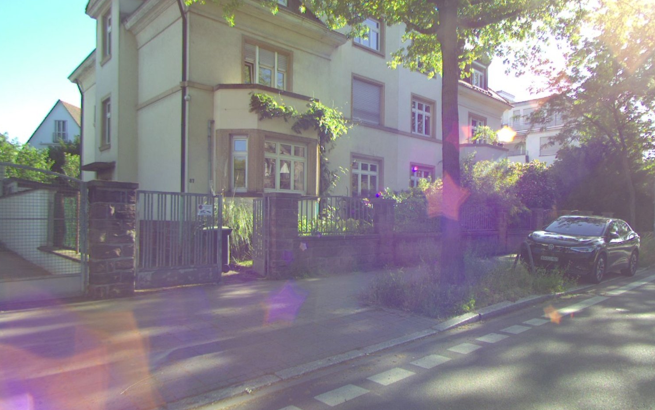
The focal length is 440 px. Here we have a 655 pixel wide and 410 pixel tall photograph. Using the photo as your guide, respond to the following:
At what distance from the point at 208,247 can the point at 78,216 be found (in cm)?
256

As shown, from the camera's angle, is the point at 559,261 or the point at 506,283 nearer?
the point at 506,283

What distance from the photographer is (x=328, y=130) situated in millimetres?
15377

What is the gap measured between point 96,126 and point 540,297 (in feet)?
57.1

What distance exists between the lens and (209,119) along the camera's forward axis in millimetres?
13618

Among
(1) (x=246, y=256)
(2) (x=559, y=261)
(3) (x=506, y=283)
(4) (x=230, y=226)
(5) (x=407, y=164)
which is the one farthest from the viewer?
(5) (x=407, y=164)

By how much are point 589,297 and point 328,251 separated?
17.8ft

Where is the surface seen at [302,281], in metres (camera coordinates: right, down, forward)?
(-0.51, 1.49, 8.79)

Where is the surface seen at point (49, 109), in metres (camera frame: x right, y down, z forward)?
(-33.59, -11.04, 53.65)

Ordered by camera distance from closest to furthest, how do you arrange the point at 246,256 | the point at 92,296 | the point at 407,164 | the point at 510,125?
the point at 92,296, the point at 246,256, the point at 407,164, the point at 510,125

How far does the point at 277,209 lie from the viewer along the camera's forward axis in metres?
9.26

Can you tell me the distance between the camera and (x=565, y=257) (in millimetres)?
10481

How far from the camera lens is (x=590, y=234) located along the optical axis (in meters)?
10.7

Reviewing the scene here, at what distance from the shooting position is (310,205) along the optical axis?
14.8 m

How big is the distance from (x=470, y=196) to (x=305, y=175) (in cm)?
555

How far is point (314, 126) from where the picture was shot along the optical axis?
14864mm

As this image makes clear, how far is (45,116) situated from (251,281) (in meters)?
56.8

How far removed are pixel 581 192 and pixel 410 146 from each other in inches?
502

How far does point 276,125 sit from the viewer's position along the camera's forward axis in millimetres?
13878

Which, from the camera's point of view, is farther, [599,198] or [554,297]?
[599,198]

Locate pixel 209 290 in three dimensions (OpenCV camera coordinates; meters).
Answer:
(-2.06, 1.45, 7.64)

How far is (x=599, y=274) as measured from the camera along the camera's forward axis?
10.4 meters
